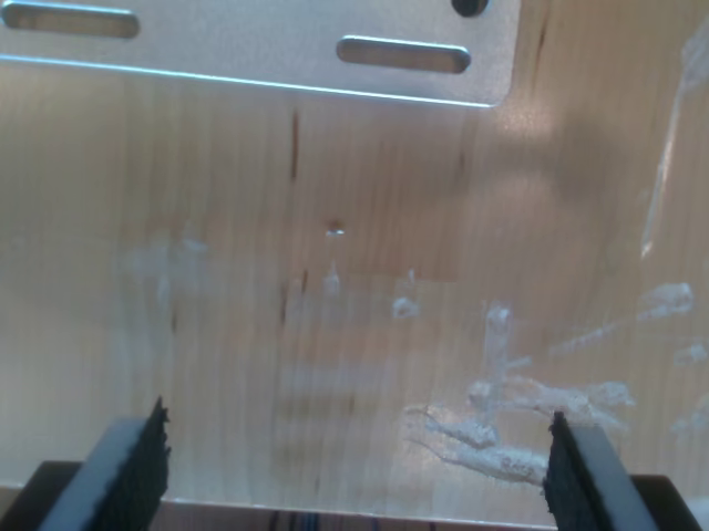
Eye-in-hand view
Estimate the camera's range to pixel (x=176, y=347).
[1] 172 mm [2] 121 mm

[1]

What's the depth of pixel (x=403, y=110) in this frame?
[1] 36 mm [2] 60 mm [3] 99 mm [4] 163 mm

[4]

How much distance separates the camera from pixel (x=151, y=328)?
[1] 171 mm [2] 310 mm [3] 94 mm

[1]

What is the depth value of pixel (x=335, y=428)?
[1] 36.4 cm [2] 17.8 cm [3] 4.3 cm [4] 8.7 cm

[2]

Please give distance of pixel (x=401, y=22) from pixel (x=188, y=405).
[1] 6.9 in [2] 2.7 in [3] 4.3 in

[3]

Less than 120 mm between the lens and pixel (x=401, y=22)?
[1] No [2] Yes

[1]

